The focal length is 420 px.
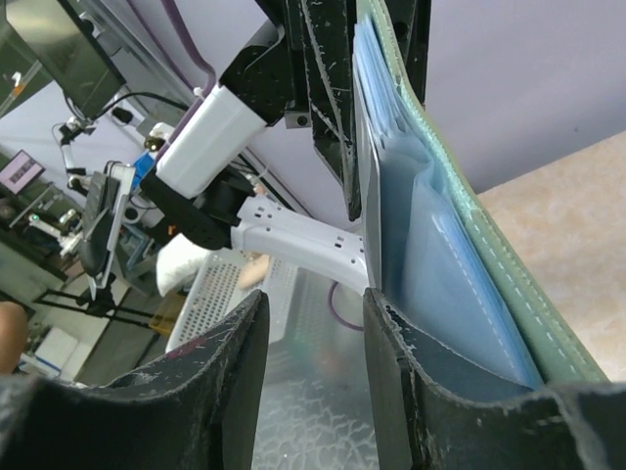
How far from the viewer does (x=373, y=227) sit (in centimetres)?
12.5

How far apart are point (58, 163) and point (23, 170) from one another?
9.36 inches

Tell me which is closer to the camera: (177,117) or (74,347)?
(177,117)

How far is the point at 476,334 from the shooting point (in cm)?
9.4

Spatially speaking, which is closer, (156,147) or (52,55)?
(52,55)

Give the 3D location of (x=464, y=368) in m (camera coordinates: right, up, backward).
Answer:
(0.029, -0.025, -0.079)

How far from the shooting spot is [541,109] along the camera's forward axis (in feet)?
2.15

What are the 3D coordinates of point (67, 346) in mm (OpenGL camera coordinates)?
(-2269, -1025, -3947)

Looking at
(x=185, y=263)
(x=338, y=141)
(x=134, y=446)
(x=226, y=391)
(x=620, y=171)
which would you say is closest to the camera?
(x=134, y=446)

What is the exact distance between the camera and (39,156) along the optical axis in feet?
10.87

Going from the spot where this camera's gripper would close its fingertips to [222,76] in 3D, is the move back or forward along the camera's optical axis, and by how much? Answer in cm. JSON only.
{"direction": "forward", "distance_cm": 19.6}

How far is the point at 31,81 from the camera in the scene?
10.436ft

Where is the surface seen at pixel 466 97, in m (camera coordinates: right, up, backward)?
(0.247, 0.221, -0.671)

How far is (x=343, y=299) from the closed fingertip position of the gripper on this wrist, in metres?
0.63

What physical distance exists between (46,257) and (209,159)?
15.835 ft

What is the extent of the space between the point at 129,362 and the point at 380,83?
3.56m

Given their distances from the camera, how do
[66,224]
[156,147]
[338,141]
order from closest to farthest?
[338,141]
[156,147]
[66,224]

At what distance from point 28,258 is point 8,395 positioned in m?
5.27

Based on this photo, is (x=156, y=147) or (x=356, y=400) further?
(x=156, y=147)

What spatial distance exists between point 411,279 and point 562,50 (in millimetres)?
643

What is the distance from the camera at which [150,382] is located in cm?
7.1

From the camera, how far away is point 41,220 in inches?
115.24

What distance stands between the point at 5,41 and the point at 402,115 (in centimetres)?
466.8

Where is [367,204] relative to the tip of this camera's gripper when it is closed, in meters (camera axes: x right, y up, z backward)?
(0.014, 0.030, 0.026)

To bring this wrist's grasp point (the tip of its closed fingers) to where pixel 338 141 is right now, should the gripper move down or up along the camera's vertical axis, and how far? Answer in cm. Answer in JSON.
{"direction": "up", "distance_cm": 6.6}

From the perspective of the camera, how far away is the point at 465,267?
0.304 feet

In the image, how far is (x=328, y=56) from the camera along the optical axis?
189mm
